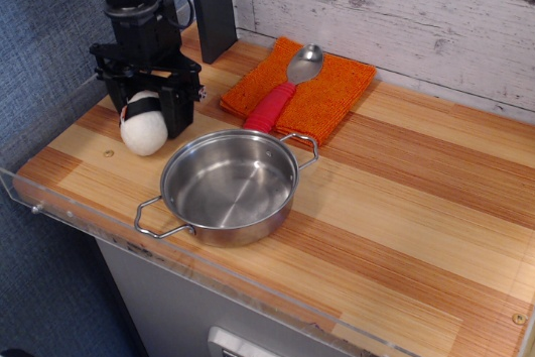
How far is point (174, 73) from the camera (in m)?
0.48
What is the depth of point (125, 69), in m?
0.50
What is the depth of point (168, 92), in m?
0.47
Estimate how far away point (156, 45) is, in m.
0.47
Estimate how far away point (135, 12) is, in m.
0.44
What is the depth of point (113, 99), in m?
0.50
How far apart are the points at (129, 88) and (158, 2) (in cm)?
8.3
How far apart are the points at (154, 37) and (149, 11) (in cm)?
2.6
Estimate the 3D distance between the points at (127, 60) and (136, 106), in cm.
5.8
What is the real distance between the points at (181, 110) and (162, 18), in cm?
7.5
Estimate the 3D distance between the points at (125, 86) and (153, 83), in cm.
3.2
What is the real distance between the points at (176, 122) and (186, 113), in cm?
2.2
